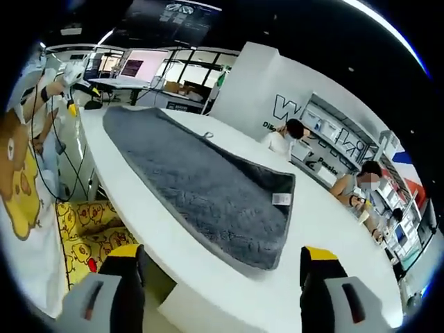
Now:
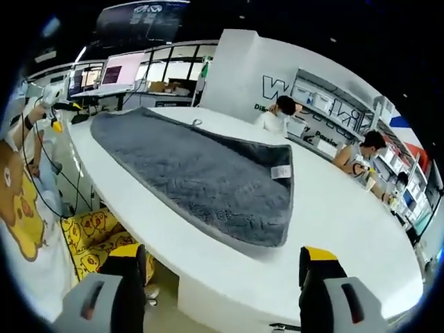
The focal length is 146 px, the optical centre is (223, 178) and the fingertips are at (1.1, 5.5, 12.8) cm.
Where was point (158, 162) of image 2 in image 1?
[169, 172]
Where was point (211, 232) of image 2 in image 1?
[213, 250]
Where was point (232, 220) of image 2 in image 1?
[233, 241]
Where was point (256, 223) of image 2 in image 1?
[254, 246]
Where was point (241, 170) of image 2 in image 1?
[246, 192]
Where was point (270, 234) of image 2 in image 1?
[265, 257]
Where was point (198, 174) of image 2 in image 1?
[206, 191]
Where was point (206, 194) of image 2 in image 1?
[212, 213]
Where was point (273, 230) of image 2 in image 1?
[267, 255]
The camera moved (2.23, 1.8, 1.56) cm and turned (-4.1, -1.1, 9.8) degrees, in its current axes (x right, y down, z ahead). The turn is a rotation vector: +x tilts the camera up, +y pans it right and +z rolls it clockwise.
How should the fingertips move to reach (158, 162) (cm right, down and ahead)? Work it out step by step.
Match in image 1: (169, 172)
Lens distortion: too large to triangulate
Estimated depth ~ 27.8 cm
Right of the camera ~ -13.3 cm
Down from the camera ~ -3.3 cm
Offset = (right, down, depth) - fingertips = (-13.3, -3.3, 27.8) - (1.1, 5.5, 12.8) = (-14.4, -8.8, 15.0) cm
Between the fingers? no
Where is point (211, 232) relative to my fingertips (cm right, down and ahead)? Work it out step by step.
Match in image 1: (213, 250)
Lens distortion: too large to triangulate
Estimated depth ~ 18.2 cm
Right of the camera ~ -1.6 cm
Down from the camera ~ 7.1 cm
Offset = (right, down, depth) - fingertips = (-1.6, 7.1, 18.2) - (1.1, 5.5, 12.8) = (-2.7, 1.6, 5.4) cm
Between the fingers? no
